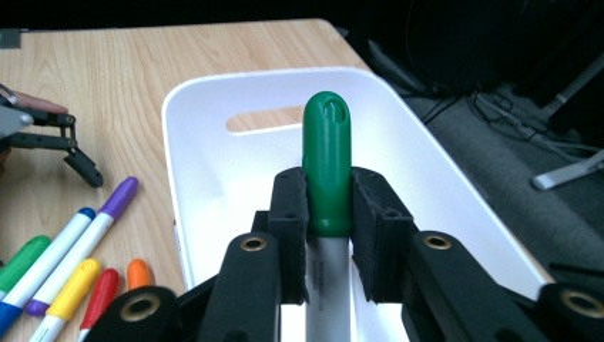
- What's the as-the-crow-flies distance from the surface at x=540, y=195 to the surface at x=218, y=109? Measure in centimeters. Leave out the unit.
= 161.1
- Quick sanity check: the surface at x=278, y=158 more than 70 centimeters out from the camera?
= No
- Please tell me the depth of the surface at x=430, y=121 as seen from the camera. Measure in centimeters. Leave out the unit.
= 154.3
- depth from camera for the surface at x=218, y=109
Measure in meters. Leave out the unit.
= 0.242
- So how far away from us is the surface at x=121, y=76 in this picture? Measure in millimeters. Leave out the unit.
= 413
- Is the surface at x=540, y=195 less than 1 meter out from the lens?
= No
